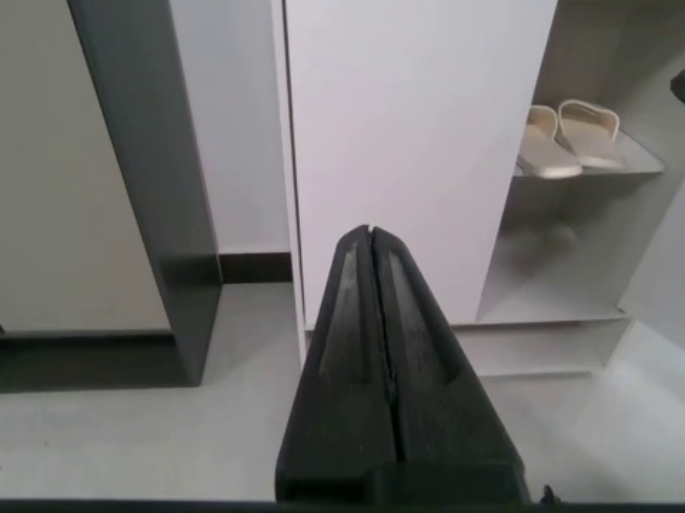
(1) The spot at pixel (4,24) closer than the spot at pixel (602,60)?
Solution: yes
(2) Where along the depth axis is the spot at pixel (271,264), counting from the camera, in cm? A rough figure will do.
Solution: around 91cm
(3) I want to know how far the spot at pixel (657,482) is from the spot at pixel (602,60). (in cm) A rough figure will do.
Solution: around 61cm
